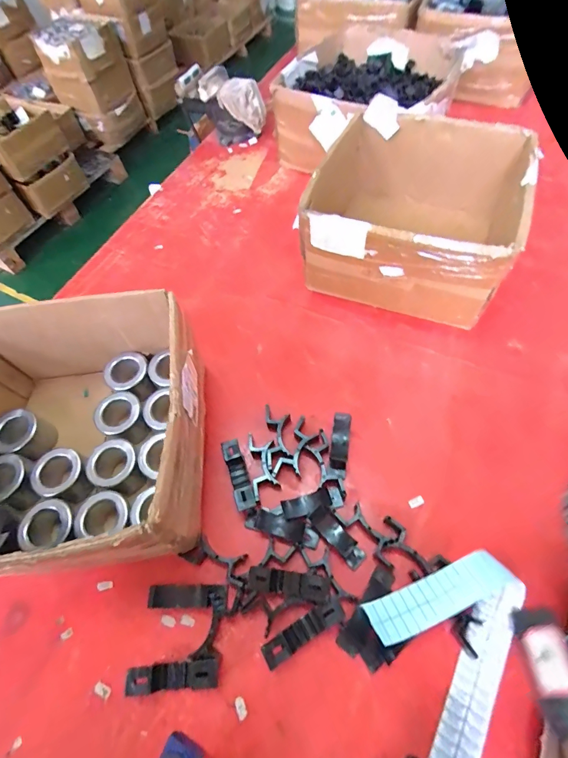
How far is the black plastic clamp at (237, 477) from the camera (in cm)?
53.2
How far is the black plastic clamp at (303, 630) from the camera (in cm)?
43.4
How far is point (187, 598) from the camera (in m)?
0.45
